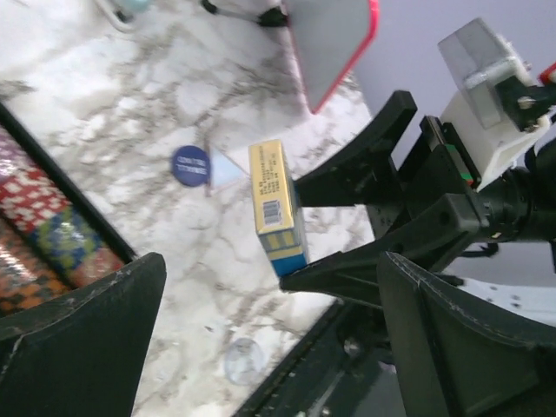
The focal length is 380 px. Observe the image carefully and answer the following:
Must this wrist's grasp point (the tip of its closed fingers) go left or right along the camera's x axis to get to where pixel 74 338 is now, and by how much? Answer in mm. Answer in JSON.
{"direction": "left", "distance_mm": 44}

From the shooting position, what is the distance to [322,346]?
51.1cm

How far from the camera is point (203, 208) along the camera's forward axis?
43.6cm

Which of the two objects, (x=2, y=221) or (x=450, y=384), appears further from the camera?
(x=2, y=221)

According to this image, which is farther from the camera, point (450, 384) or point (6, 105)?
point (6, 105)

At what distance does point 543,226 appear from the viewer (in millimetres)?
247

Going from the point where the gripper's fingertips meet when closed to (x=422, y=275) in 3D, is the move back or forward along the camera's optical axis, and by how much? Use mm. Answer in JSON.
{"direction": "back", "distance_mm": 36}

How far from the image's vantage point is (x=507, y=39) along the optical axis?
59.2 cm

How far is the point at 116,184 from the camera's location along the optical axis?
0.375m

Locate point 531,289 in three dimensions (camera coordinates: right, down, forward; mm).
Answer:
(325, 104, 466)

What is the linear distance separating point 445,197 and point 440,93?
57.3cm

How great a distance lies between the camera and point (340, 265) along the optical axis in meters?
0.229

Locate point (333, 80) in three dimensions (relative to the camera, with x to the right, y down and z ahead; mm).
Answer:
(65, -150, 441)

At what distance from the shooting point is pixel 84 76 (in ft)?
1.236

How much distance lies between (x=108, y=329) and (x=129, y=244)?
0.936 ft

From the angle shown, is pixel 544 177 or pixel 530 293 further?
pixel 530 293

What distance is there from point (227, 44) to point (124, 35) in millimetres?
145

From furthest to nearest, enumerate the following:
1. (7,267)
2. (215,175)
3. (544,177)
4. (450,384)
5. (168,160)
(215,175)
(168,160)
(7,267)
(544,177)
(450,384)

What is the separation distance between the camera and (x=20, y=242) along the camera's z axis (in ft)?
0.911

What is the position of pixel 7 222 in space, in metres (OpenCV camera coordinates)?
(-0.202, 0.011, 0.285)

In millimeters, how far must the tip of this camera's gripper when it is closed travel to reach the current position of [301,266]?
92

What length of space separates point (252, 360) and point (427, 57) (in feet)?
1.941

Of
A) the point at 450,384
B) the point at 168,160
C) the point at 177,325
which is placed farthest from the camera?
the point at 168,160

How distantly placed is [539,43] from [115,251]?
2.186 ft

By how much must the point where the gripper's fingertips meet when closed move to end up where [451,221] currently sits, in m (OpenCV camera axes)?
(0.090, -0.014, 0.038)

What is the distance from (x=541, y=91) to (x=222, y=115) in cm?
37.8

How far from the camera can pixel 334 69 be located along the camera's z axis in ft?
1.399
